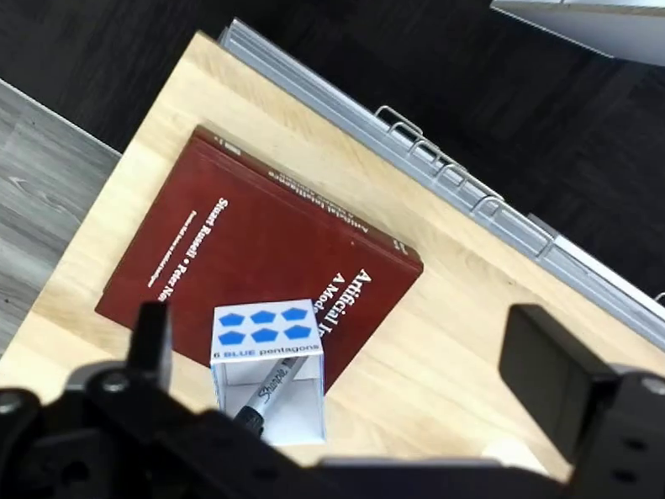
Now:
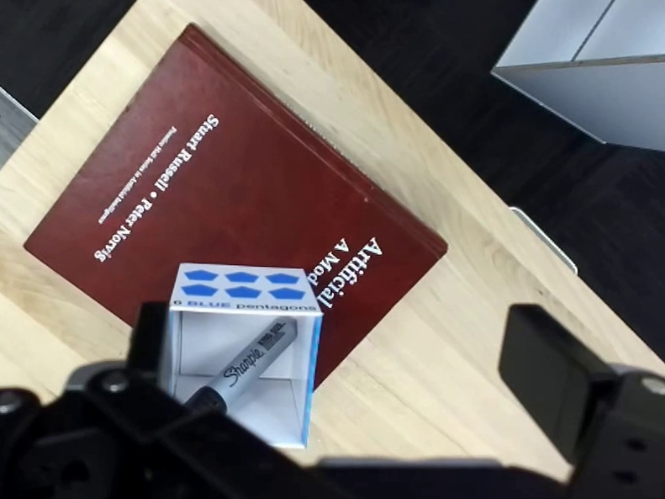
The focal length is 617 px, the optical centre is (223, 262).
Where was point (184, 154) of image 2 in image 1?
[205, 229]
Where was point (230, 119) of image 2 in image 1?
[237, 199]
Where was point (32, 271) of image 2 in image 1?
[103, 320]
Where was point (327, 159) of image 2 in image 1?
[317, 217]
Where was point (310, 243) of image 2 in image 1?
[313, 279]
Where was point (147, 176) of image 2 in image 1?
[179, 248]
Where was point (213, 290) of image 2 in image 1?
[241, 337]
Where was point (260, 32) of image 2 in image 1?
[250, 119]
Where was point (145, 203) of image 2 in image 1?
[181, 267]
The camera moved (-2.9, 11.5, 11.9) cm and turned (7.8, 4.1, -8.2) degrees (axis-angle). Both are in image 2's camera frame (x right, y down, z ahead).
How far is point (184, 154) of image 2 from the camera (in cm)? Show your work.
Match in image 1: (205, 229)
Lens distortion: small
With the camera's turn undone = (205, 229) rotated by (-7.8, -4.1, 8.2) degrees = (160, 308)
Parallax in y = 308 - 154 = 154 px
Pixels from centre = 308 - 262 = 46 px
Depth = (focal length * move down - pixels from centre * move ahead) / parallax = (617 * 11.5 - 46 * 11.9) / 154 = (7095.5 - 547.4) / 154 = 6548.1 / 154 = 42.5 cm
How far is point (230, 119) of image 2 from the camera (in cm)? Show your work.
Match in image 1: (237, 199)
Lens distortion: small
With the camera's turn undone = (237, 199) rotated by (-7.8, -4.1, 8.2) degrees = (196, 282)
Parallax in y = 282 - 119 = 163 px
Pixels from centre = 282 - 262 = 20 px
Depth = (focal length * move down - pixels from centre * move ahead) / parallax = (617 * 11.5 - 20 * 11.9) / 163 = (7095.5 - 238) / 163 = 6857.5 / 163 = 42.1 cm
